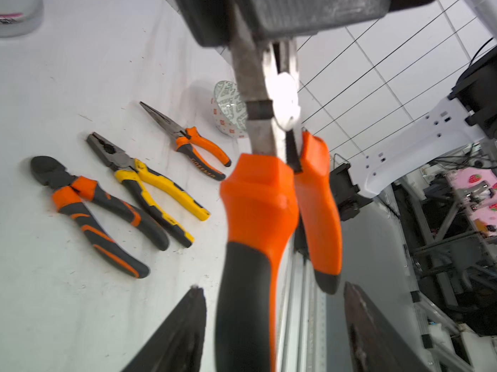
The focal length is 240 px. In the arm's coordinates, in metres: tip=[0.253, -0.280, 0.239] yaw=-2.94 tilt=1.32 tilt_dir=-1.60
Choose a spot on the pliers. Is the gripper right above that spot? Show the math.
Pliers: at (133, 173)
Where the gripper would land: (103, 355)
Error right in the image ~ -0.043 m, ignoring height (the point only appears right of the landing spot because of the viewpoint)
Error up in the image ~ 0.164 m
Image right, in the arm's axes = (cos(yaw), sin(yaw)) = (cos(-2.94), sin(-2.94)) = (-0.980, -0.200)
Image up, in the arm's axes = (-sin(yaw), cos(yaw)) = (0.200, -0.980)
Move = error right * image right + error up * image up = -0.043 * (-0.980, -0.200) + 0.164 * (0.200, -0.980) = (0.075, -0.152) m
Goal = tip + move = (0.253, -0.280) + (0.075, -0.152) = (0.328, -0.432) m
Distance to move = sqrt(0.075**2 + (-0.152)**2) = 0.169 m
Lined up (within 0.02 m)? 0.169 >= 0.02, so no
